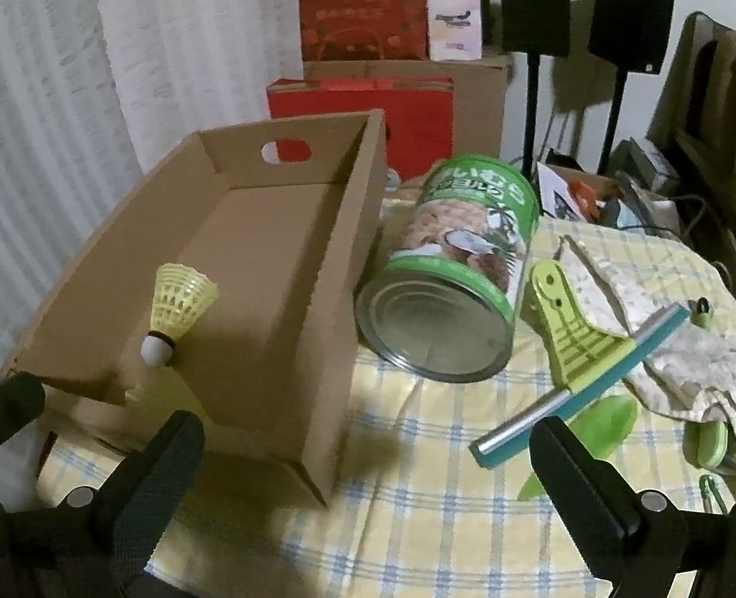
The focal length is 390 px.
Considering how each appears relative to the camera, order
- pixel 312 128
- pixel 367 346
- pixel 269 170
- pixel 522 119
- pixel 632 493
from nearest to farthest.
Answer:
pixel 632 493, pixel 367 346, pixel 312 128, pixel 269 170, pixel 522 119

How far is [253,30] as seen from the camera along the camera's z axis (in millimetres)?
421

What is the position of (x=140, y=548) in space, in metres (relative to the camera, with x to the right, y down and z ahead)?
(-0.048, 0.052, 0.060)

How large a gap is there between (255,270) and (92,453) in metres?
0.221

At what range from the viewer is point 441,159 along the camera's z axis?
626 mm

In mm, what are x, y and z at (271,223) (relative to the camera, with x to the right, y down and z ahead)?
(-104, -81, 410)

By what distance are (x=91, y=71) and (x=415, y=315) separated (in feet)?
1.301

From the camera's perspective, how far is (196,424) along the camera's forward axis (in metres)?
0.096

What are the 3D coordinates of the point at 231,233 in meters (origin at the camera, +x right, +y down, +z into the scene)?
(-0.149, -0.072, 0.408)

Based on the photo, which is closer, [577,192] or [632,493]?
[632,493]

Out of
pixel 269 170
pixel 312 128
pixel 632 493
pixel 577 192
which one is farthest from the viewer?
pixel 577 192

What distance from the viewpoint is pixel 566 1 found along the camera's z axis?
0.495m

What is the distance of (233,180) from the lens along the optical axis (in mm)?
465

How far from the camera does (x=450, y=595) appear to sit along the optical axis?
0.165m

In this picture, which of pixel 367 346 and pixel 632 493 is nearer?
pixel 632 493

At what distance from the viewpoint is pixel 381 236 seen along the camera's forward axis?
379 mm

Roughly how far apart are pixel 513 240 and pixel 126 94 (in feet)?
1.245

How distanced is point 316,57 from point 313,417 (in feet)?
2.224

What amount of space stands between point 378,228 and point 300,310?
12.5cm

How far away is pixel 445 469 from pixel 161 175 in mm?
378

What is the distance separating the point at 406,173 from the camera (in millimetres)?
662

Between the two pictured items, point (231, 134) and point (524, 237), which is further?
point (231, 134)

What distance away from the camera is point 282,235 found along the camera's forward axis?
1.285 ft
